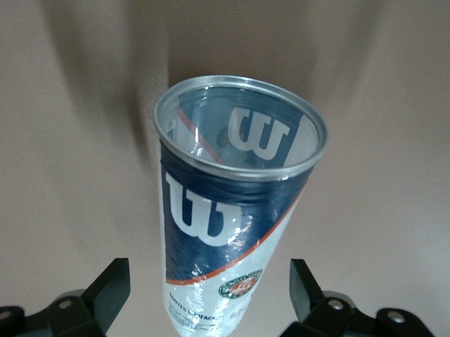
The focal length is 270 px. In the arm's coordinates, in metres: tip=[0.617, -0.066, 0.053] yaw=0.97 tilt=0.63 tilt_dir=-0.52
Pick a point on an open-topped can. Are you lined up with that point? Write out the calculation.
Open-topped can: at (232, 211)
Going straight down, the gripper lands at: (210, 274)
Offset right in the picture: about 0.012 m
Offset up in the picture: about 0.076 m
Picture right, in the arm's axes = (cos(yaw), sin(yaw)) = (cos(0.97), sin(0.97)) = (0.565, 0.825)
Picture up, in the arm's axes = (-sin(yaw), cos(yaw)) = (-0.825, 0.565)
Move = offset right * picture right + offset up * picture up = 0.012 * (0.565, 0.825) + 0.076 * (-0.825, 0.565) = (-0.056, 0.053) m
Target = tip + move = (0.617, -0.066) + (-0.056, 0.053) = (0.561, -0.013) m
Distance to move = sqrt((-0.056)^2 + 0.053^2) = 0.077 m
Lined up (within 0.02 m)? 0.077 >= 0.02, so no
